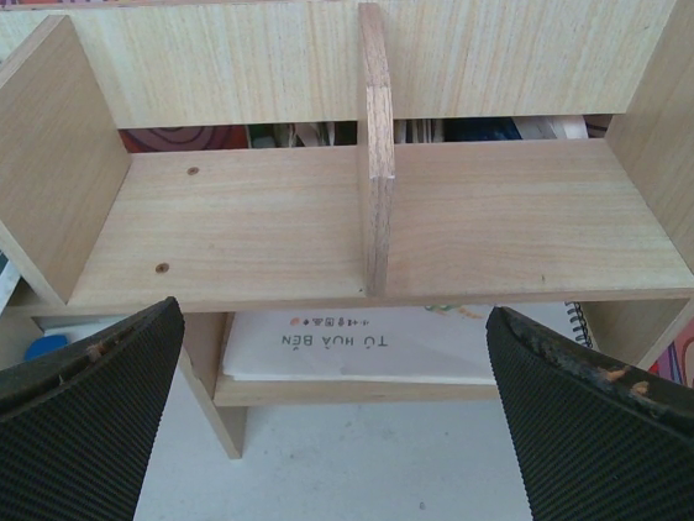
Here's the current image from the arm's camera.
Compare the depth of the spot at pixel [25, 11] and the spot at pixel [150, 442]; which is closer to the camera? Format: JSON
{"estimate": "spot at pixel [150, 442]"}
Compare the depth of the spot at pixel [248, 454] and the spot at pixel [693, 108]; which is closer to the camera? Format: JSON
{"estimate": "spot at pixel [693, 108]"}
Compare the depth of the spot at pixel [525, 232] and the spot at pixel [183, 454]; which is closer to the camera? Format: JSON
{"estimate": "spot at pixel [525, 232]"}
